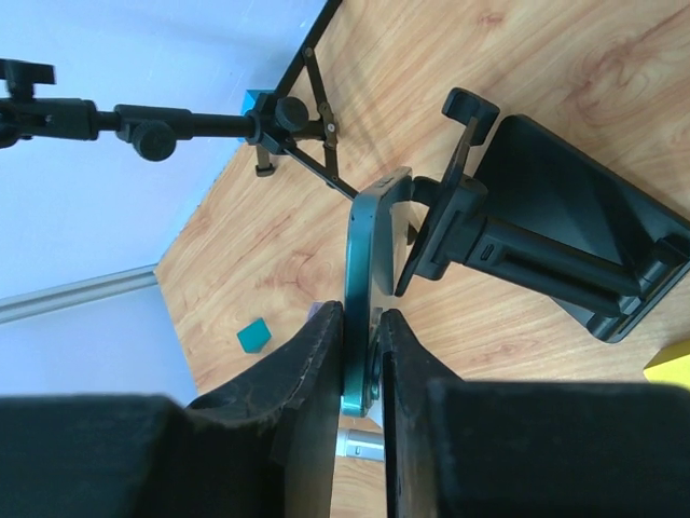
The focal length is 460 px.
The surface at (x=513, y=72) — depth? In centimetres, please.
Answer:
Depth: 23.7 centimetres.
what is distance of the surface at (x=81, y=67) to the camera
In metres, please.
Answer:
Somewhere near 0.314 metres.
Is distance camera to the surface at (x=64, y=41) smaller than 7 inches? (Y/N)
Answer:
N
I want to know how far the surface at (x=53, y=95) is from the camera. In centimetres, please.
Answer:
I'd estimate 33.0 centimetres.
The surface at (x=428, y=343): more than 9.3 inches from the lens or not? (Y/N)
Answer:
Y
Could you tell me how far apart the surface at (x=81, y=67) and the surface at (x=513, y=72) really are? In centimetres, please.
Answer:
Just about 27.4 centimetres.
